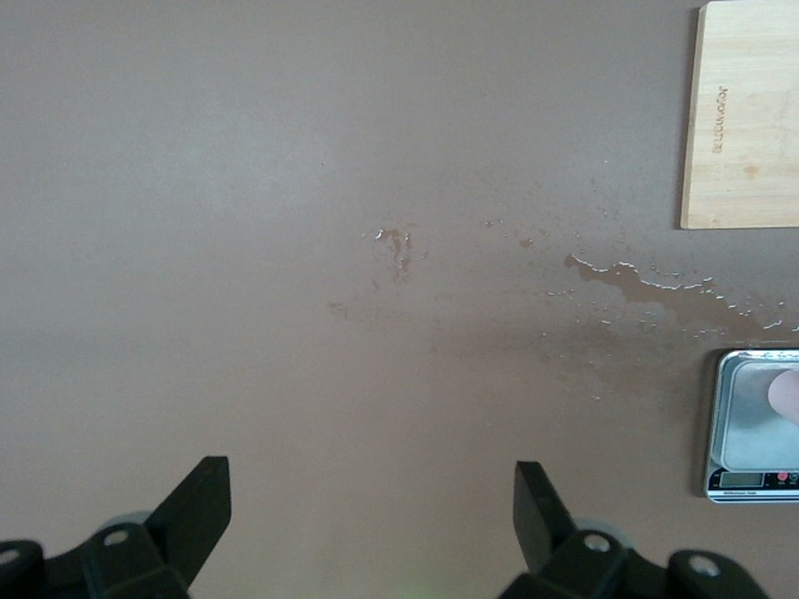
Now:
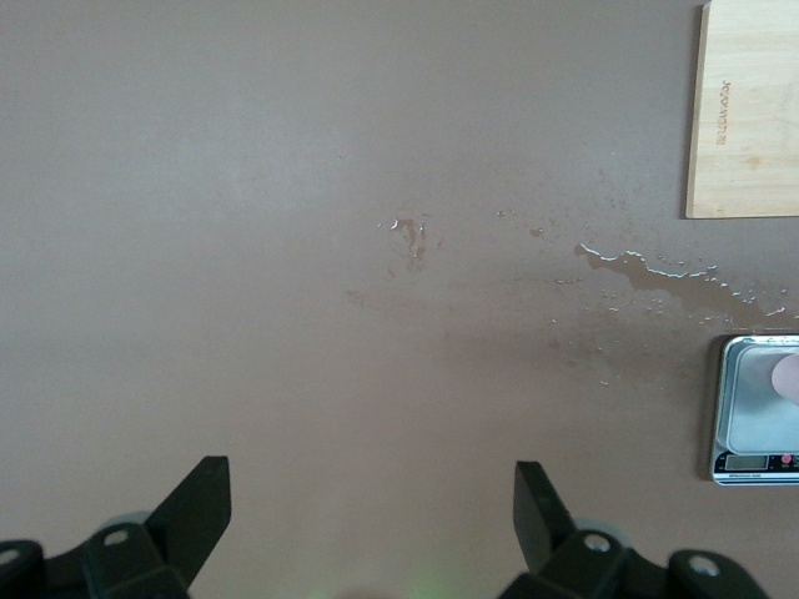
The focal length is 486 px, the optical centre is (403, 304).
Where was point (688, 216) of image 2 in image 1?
[683, 226]
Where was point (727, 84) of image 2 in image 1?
[723, 90]
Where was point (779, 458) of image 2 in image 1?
[775, 476]
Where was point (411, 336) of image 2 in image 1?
[396, 349]
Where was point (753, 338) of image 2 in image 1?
[749, 353]
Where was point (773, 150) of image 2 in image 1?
[771, 159]
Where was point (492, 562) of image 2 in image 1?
[480, 579]
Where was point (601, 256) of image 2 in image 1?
[592, 267]
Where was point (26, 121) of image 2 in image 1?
out of view
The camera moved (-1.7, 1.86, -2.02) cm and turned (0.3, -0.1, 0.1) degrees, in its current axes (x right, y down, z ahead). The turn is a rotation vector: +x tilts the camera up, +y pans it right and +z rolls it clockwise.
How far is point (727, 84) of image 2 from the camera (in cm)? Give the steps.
In image 1: (723, 90)
Lens distortion: small
With the camera's turn undone = (723, 90) rotated by (-0.3, 0.1, -0.1) degrees = (723, 92)
Shift in y = 92 - 84 = 8 px, too small to triangulate
Depth ~ 55.2 cm
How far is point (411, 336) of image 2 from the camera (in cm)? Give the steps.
In image 1: (396, 349)
Lens distortion: small
With the camera's turn undone = (396, 349) rotated by (-0.3, 0.1, -0.1) degrees = (397, 352)
Shift in y = 352 - 336 = 16 px
Pixels from centre = 352 - 304 = 48 px
Depth = (focal length * move down - pixels from centre * move ahead) / shift = (486 * 1.86 - 48 * (-2.02)) / 16 = (903.96 - (-96.96)) / 16 = 1000.92 / 16 = 62.6 cm
